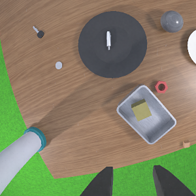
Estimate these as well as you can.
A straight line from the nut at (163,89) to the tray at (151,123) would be 10.7 cm long.
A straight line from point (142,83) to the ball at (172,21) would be 18.6 cm long.
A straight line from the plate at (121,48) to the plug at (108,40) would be 4.0 cm long.
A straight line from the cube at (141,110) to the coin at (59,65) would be 26.8 cm long.
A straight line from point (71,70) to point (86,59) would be 5.9 cm long.
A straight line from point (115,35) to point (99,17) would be 6.8 cm long.
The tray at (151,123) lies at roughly 41.9 cm from the camera.
